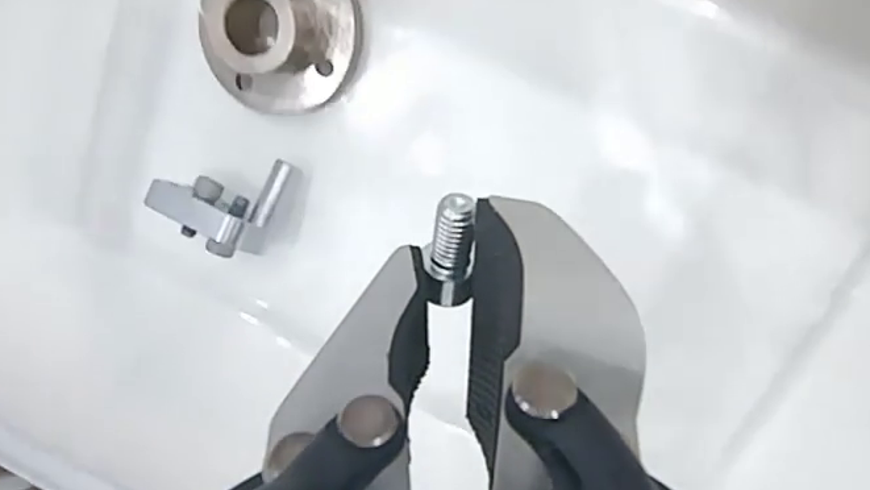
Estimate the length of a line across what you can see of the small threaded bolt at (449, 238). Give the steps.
Physical size: about 2.1 cm
Endpoints: (444, 306), (453, 194)
Apparent size = sqrt((453 - 444)^2 + (306 - 194)^2) = 112 px
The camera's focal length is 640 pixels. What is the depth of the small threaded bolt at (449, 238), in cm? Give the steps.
Depth = focal length * physical size / apparent size = 640 * 2.1 / 112 = 12.0 cm
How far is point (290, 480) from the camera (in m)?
0.077
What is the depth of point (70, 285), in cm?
26.3
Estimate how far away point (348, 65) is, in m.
0.213
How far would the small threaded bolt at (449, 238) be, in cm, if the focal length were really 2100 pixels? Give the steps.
Depth = focal length * physical size / apparent size = 2100 * 2.1 / 112 = 39.4 cm
